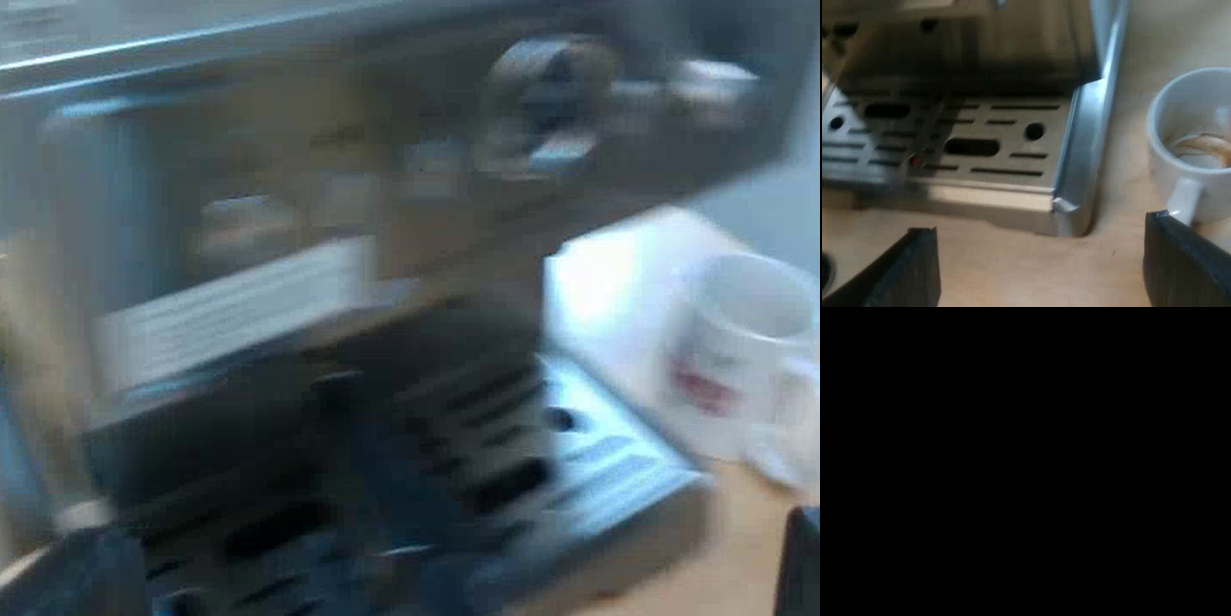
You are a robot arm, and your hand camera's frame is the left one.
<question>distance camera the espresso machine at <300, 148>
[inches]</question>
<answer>Around 9.7 in.</answer>
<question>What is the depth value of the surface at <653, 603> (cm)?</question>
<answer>Around 51.3 cm.</answer>
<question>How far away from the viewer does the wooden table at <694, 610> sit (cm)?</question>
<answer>Around 51.3 cm.</answer>
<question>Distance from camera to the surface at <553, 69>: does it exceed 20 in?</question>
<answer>No.</answer>
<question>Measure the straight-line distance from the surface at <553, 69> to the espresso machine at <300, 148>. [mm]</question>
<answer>Around 84 mm.</answer>
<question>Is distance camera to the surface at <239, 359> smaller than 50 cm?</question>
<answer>Yes.</answer>
